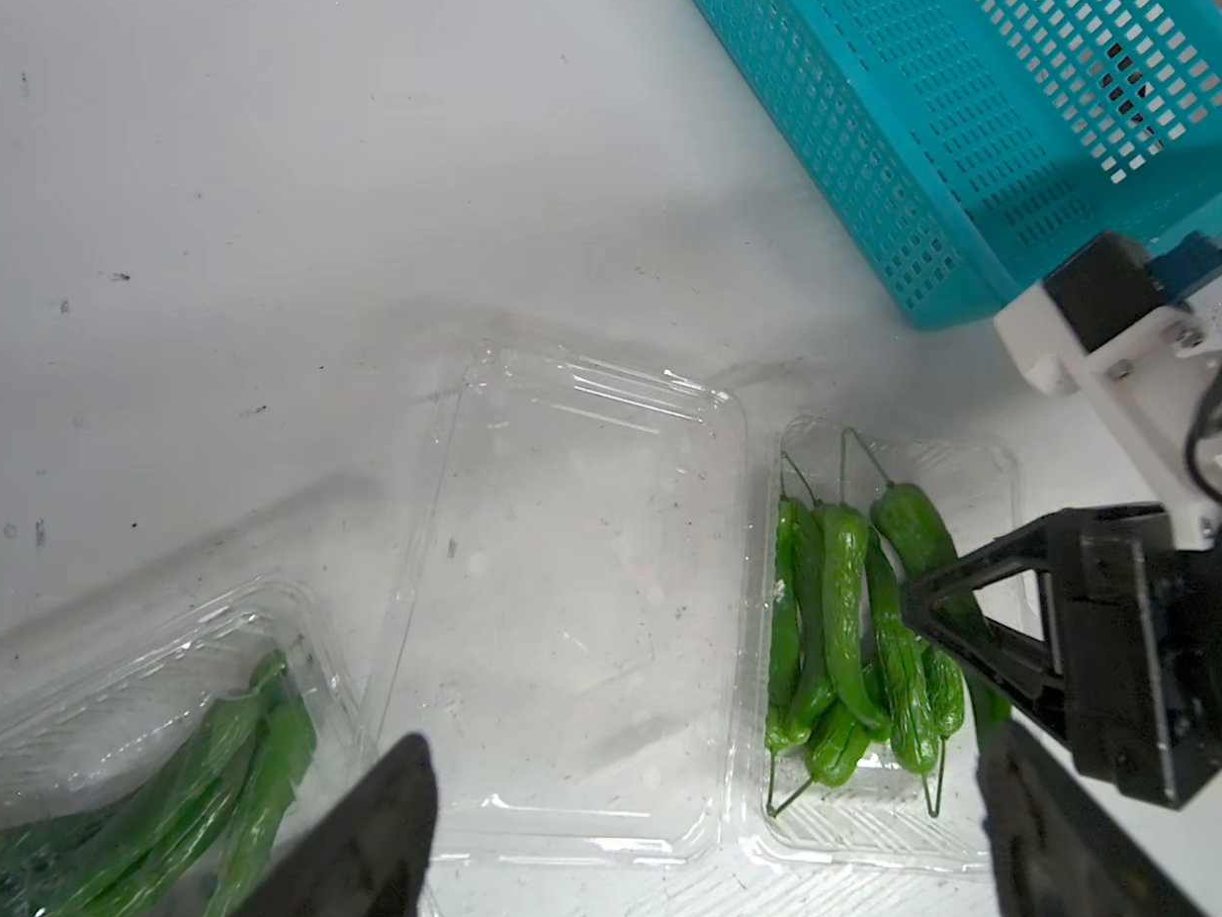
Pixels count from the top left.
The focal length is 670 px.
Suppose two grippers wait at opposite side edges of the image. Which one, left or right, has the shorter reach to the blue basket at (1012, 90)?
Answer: Right
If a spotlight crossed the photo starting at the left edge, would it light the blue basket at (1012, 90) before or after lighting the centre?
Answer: After
